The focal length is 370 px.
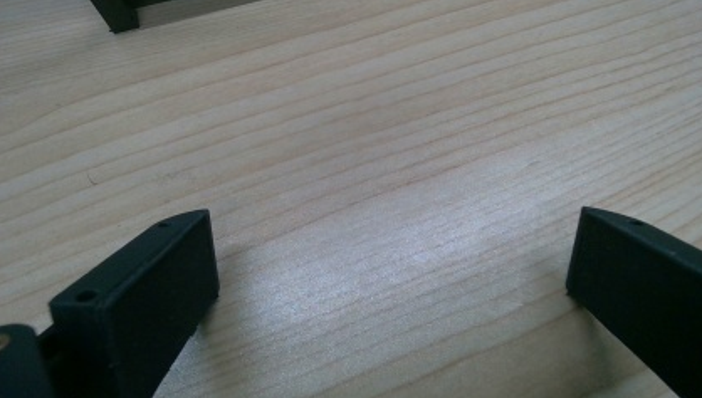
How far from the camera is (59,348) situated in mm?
54

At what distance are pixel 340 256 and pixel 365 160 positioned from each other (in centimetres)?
3.2

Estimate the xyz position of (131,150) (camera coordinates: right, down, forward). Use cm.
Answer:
(-7.2, -1.6, 11.9)

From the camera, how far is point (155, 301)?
6.4 cm

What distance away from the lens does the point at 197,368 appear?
9.1cm

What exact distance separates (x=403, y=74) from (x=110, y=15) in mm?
113

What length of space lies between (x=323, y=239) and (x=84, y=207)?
0.074 meters

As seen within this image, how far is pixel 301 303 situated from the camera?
0.098 meters

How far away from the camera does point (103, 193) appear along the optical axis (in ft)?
0.369

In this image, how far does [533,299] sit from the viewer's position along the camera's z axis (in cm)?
9.7

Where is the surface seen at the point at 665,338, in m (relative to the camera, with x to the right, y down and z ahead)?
(0.056, 0.025, 0.063)

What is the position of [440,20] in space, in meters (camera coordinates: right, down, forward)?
(0.036, -0.070, 0.144)

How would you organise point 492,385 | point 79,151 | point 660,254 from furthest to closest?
point 79,151, point 492,385, point 660,254

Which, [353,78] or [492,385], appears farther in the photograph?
[353,78]

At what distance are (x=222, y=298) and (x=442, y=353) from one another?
60mm

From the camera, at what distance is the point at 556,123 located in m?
0.122

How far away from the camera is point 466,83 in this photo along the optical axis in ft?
0.425

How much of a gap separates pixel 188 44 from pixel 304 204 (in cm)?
8.3

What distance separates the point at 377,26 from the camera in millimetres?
142

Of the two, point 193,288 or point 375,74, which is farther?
point 375,74

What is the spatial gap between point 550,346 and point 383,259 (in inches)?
1.87

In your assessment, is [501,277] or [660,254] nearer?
[660,254]

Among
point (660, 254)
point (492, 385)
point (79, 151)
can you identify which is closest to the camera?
point (660, 254)
